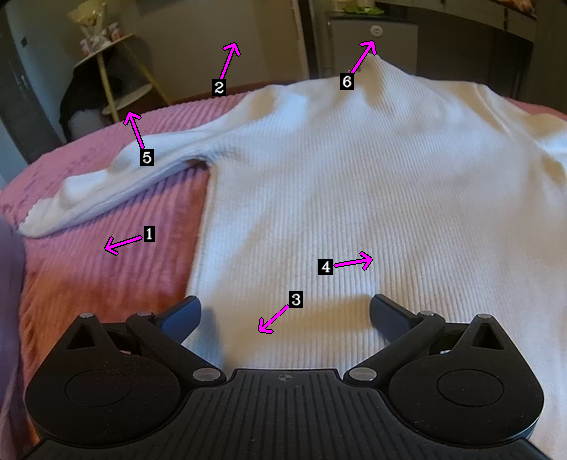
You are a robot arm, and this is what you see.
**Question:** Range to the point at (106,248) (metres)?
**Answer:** about 0.205 m

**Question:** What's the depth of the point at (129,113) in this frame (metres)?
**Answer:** about 1.379 m

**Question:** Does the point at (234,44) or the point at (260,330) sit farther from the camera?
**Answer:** the point at (234,44)

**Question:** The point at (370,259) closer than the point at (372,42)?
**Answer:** yep

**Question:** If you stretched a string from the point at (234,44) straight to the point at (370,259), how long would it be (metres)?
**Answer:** about 1.722 m

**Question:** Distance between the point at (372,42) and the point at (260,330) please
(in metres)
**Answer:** about 1.259 m

